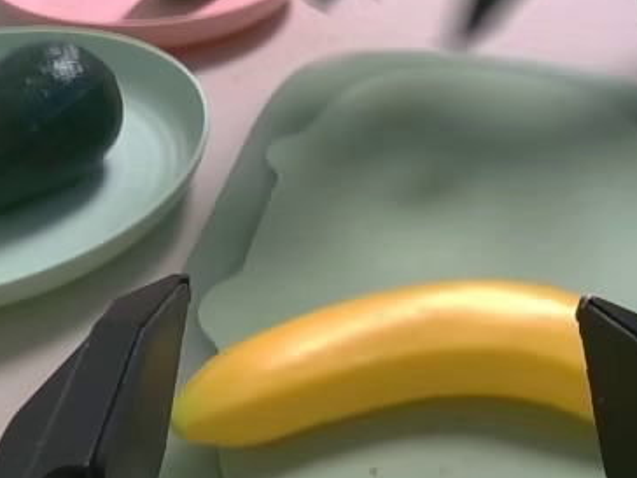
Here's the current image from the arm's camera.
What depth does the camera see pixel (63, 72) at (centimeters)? 27.3
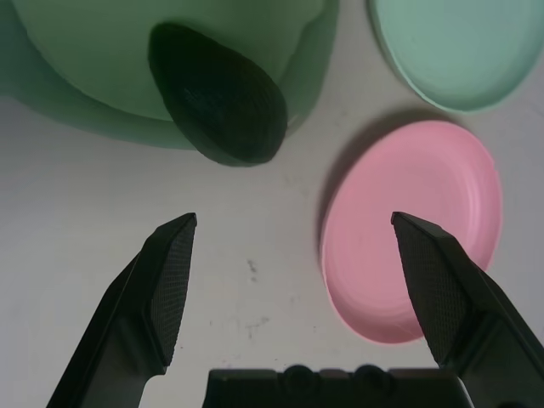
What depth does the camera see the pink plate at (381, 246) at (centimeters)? 28.1
